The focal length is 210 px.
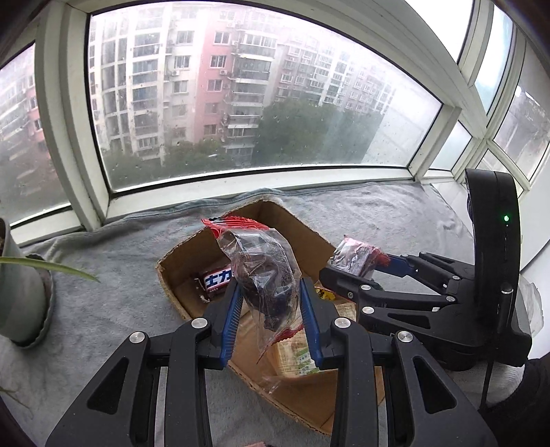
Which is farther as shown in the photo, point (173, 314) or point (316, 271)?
point (316, 271)

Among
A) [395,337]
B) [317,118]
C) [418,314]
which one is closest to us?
[395,337]

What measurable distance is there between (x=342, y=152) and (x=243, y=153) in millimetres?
231

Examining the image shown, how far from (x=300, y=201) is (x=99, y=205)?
13.35 inches

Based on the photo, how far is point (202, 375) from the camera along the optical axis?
56 mm

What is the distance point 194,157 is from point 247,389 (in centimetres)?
32.1

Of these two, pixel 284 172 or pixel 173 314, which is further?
pixel 284 172

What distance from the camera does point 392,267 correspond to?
172 millimetres

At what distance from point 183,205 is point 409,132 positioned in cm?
61.5

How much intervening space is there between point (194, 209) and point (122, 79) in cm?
21.9

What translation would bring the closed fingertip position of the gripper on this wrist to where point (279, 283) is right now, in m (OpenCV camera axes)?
(0.005, -0.007, -0.027)

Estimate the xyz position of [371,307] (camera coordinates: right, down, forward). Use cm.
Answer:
(5.6, 4.4, 10.4)

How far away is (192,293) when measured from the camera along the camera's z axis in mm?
226

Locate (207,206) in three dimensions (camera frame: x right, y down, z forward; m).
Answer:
(-0.098, -0.034, 0.315)

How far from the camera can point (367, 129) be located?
407mm

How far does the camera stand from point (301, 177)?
1.341 ft

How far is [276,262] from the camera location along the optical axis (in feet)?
0.355

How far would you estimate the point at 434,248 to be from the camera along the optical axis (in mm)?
397

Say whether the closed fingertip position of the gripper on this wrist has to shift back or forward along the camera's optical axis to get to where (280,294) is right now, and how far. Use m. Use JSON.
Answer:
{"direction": "back", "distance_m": 0.029}

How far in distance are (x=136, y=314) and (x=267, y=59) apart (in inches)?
14.40

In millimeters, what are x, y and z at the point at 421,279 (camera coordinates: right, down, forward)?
(133, 44, 148)

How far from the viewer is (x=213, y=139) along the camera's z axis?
0.963 feet

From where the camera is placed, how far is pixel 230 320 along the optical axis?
7.9 centimetres

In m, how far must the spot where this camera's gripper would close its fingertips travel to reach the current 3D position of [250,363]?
0.126

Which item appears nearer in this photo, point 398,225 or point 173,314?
point 173,314

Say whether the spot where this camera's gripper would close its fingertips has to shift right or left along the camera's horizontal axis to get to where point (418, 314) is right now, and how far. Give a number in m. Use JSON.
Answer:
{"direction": "right", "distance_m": 0.079}

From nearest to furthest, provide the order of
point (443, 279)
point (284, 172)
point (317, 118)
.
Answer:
1. point (443, 279)
2. point (317, 118)
3. point (284, 172)
